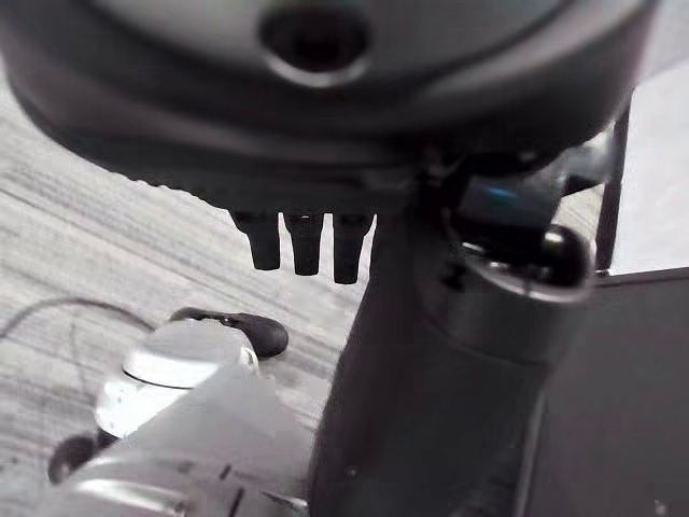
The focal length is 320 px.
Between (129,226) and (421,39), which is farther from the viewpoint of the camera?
(129,226)

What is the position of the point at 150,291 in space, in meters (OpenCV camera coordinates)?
(-0.335, 0.036, 0.563)

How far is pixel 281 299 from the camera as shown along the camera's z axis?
0.649m

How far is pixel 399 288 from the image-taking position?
0.207 feet

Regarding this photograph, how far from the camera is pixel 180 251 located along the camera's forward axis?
0.582 metres

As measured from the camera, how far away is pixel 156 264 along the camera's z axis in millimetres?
567

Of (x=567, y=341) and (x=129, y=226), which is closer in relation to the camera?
(x=567, y=341)

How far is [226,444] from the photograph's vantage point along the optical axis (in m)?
0.199

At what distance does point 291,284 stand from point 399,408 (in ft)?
1.977

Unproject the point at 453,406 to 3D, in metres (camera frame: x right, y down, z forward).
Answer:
(0.021, 0.027, 0.064)

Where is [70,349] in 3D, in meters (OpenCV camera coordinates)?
(-0.436, 0.126, 0.519)

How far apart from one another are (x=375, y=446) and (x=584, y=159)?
0.069 m

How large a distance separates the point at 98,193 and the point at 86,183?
2.2 centimetres

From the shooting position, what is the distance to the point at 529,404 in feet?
0.206

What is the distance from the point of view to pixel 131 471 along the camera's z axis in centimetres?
17.0

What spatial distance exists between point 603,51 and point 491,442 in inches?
2.60

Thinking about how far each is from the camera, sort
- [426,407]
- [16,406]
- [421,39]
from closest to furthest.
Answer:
[421,39]
[426,407]
[16,406]

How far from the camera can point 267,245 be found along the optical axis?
5.60 inches

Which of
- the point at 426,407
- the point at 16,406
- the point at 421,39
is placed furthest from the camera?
the point at 16,406

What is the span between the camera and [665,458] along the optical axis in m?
0.426

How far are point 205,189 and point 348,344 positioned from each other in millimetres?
48

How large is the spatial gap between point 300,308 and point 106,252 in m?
0.345

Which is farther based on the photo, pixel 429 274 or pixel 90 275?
pixel 90 275
